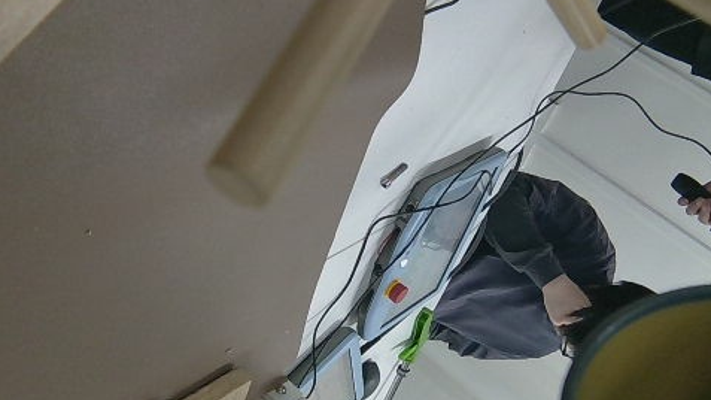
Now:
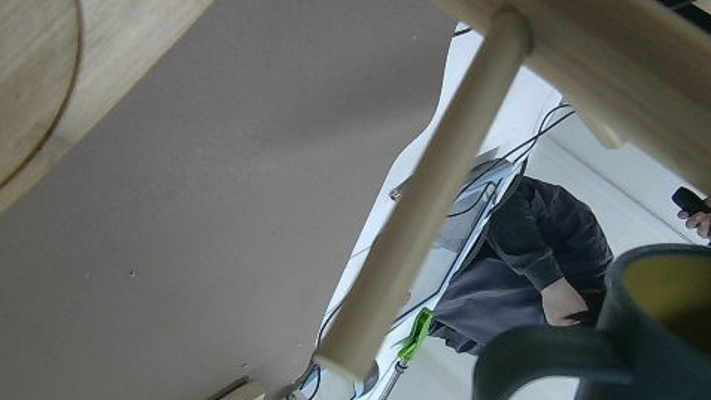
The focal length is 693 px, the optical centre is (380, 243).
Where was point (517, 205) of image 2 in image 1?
[515, 200]
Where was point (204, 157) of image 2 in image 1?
[158, 101]
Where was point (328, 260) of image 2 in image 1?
[310, 235]
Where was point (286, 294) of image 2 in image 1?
[267, 272]
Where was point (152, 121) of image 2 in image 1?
[93, 51]
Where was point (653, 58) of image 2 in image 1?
out of view
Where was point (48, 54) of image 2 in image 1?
out of view
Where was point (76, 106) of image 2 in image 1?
out of view
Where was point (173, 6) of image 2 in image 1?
out of view
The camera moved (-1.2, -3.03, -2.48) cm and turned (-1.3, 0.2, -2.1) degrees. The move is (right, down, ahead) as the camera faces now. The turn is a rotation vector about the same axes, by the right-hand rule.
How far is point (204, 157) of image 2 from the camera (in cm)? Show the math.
Match in image 1: (158, 101)
Lens distortion: small
Without the rotation = (158, 101) rotated by (1.3, -0.2, 2.1) degrees = (160, 76)
Shift in y = 76 - 157 = -81 px
Pixels from centre = 76 - 243 = -167 px
Depth = (focal length × move down - pixels from centre × move ahead) / shift = (693 × (-3.03) - (-167) × (-2.48)) / (-81) = (-2099.79 - 414.16) / (-81) = -2513.95 / (-81) = 31.0 cm
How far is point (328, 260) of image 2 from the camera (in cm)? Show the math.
Match in image 1: (310, 235)
Lens distortion: small
Without the rotation = (310, 235) rotated by (1.3, -0.2, 2.1) degrees = (308, 217)
Shift in y = 217 - 260 = -43 px
Pixels from centre = 217 - 243 = -26 px
Depth = (focal length × move down - pixels from centre × move ahead) / shift = (693 × (-3.03) - (-26) × (-2.48)) / (-43) = (-2099.79 - 64.48) / (-43) = -2164.27 / (-43) = 50.3 cm
